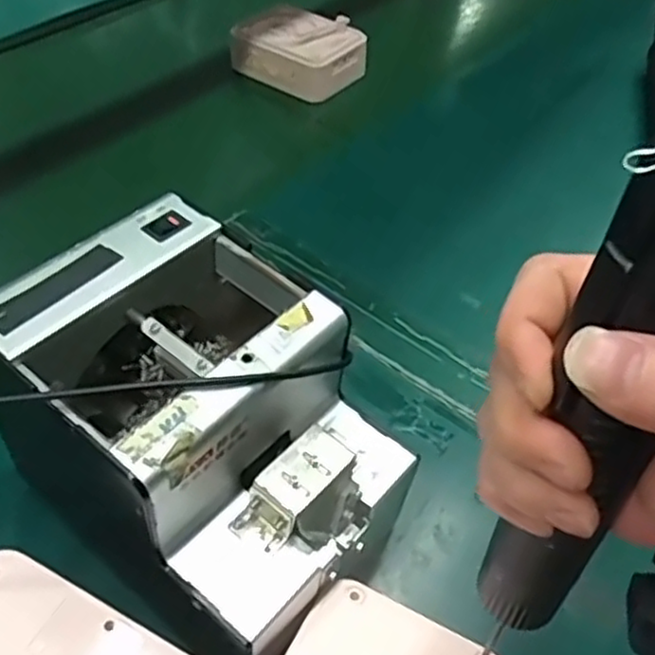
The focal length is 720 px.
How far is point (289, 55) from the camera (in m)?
0.746
